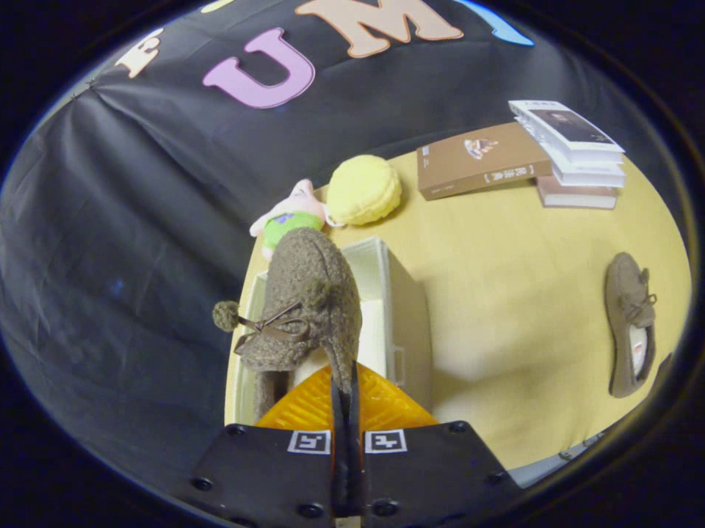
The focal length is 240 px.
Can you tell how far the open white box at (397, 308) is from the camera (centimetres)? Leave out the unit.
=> 21.5
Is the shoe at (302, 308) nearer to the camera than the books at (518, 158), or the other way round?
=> shoe
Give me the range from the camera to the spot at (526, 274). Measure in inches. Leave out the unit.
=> 11.6
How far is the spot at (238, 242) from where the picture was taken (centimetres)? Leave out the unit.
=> 89.7
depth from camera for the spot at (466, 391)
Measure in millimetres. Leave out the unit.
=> 263
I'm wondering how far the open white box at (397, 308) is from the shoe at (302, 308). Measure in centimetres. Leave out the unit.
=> 11.3
